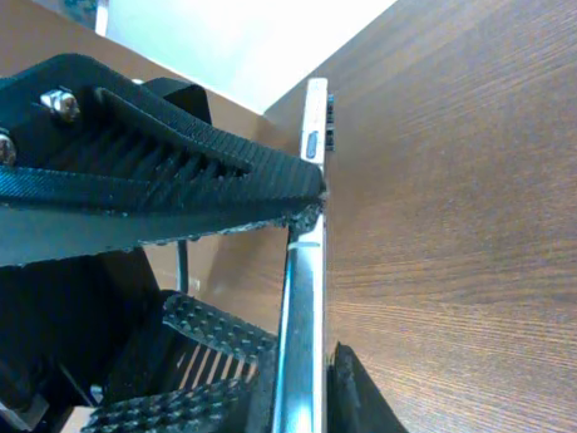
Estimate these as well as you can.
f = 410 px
depth of the phone at column 302, row 279:
3.4 inches
range to the surface at column 40, row 397:
4.9 inches
the surface at column 80, row 294 z-depth:
5.1 inches
the surface at column 302, row 339 depth (from camera):
3.1 inches
